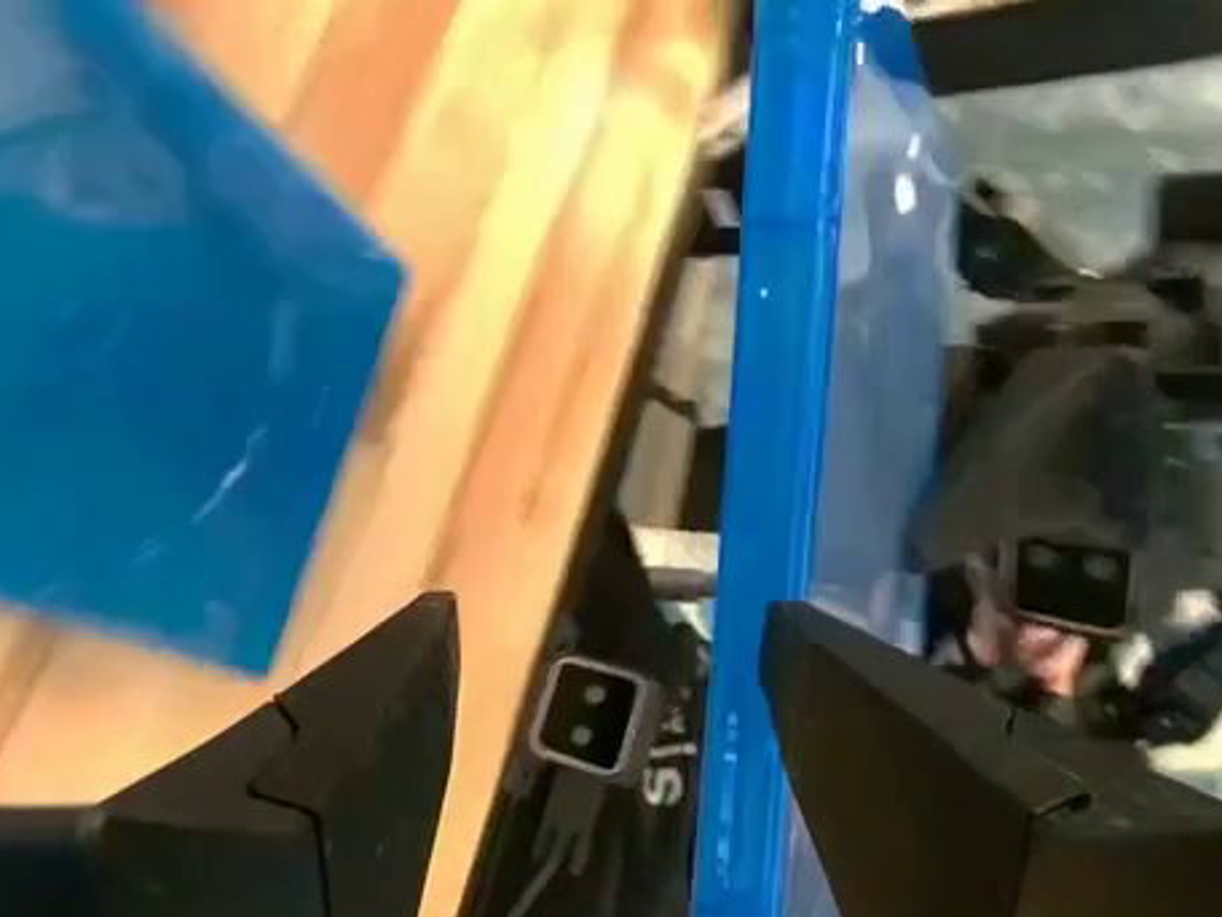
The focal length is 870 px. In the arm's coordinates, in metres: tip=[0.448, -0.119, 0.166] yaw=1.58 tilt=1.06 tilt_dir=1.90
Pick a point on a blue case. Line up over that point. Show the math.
Blue case: at (44, 304)
Going straight down, the gripper lands at: (8, 556)
Gap right in the image ~ 0.007 m
Gap up in the image ~ 0.054 m
Image right, in the arm's axes = (cos(yaw), sin(yaw)) = (cos(1.58), sin(1.58)) = (-0.009, 1.000)
Image up, in the arm's axes = (-sin(yaw), cos(yaw)) = (-1.000, -0.009)
Move = gap right * image right + gap up * image up = 0.007 * (-0.009, 1.000) + 0.054 * (-1.000, -0.009) = (-0.054, 0.007) m
Goal = tip + move = (0.448, -0.119) + (-0.054, 0.007) = (0.394, -0.112) m
Length of the move = sqrt((-0.054)**2 + 0.007**2) = 0.054 m
Lined up before moving (within 0.02 m)? 0.054 >= 0.02, so no
